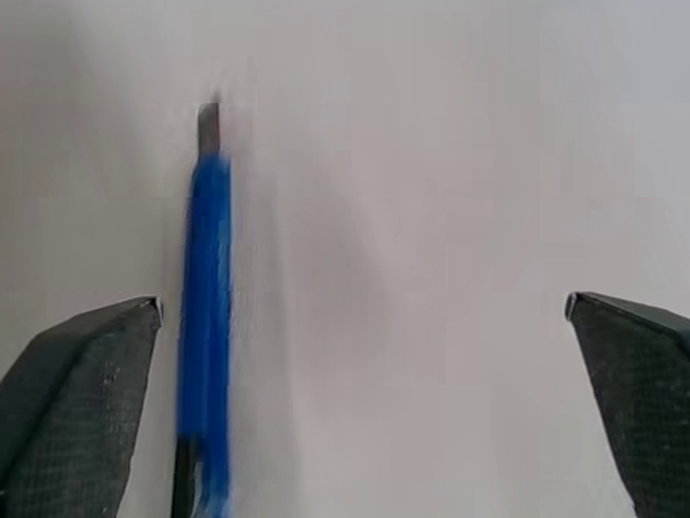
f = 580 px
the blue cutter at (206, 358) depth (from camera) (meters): 0.163
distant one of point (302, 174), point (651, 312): point (302, 174)
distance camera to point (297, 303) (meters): 0.176
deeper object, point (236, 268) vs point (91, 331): point (236, 268)
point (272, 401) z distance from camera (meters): 0.163
